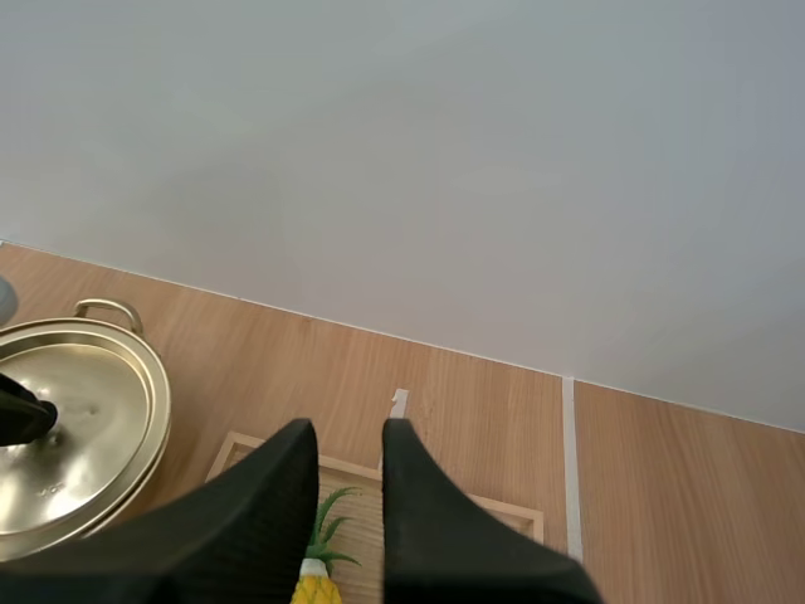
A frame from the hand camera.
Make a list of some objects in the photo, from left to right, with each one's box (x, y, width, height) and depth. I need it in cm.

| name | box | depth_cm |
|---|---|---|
| gold pot lid | [0, 299, 170, 261] | 35.0 |
| wooden tray | [206, 432, 337, 172] | 37.0 |
| yellow toy pineapple | [292, 487, 68, 117] | 30.0 |

